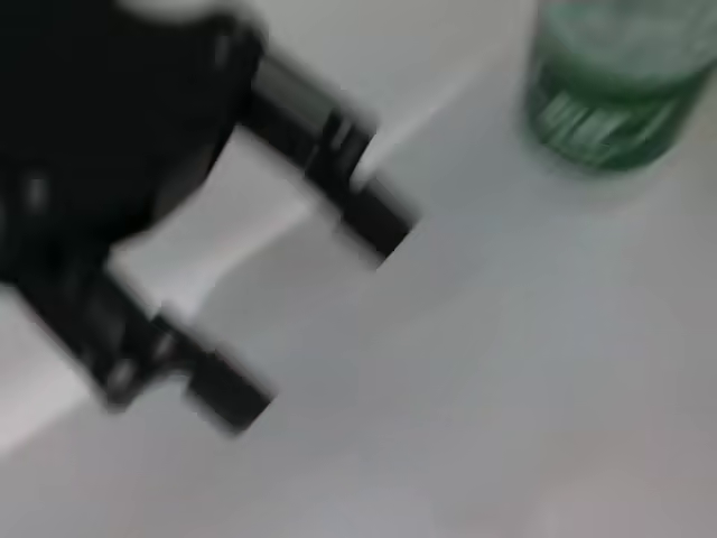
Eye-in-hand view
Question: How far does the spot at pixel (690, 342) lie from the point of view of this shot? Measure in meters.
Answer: 0.236

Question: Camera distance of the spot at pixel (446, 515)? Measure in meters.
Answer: 0.231

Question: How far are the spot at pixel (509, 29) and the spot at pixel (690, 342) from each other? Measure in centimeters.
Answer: 14.3

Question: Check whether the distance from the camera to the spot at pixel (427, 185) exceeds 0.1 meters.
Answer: yes

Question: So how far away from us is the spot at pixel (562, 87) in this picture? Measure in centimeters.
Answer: 21.3

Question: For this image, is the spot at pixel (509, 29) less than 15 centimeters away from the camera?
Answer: no

